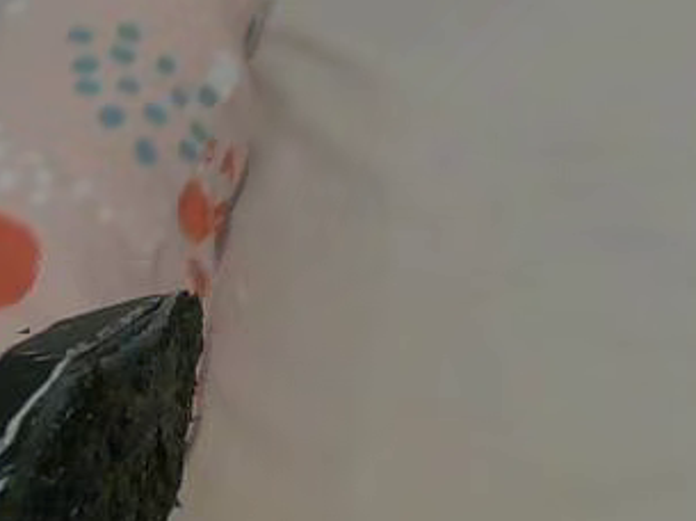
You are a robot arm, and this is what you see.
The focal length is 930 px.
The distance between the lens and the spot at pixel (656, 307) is 49.2 centimetres.
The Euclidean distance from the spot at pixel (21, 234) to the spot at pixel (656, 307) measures 31.8 centimetres.
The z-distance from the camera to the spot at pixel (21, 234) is 42.1 centimetres.
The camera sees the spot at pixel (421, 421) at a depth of 47.6 centimetres.
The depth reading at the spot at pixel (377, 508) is 44.8 centimetres.
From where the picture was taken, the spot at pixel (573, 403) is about 46.2 centimetres away.
